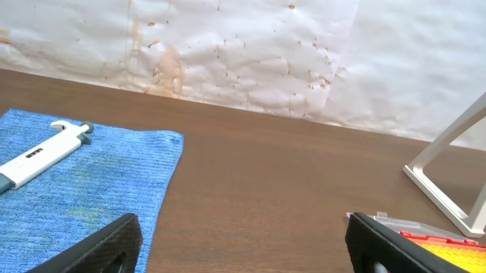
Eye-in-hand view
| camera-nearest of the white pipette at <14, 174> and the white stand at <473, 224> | The white pipette. |
